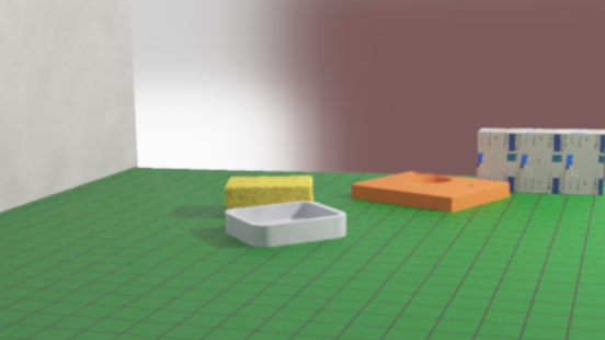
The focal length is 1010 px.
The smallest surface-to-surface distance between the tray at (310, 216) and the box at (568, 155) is 28.4 centimetres.
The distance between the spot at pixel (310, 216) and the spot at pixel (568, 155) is 37.3 centimetres.
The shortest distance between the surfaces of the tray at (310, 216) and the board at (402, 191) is 14.6 centimetres.
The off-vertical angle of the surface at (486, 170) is 0 degrees.
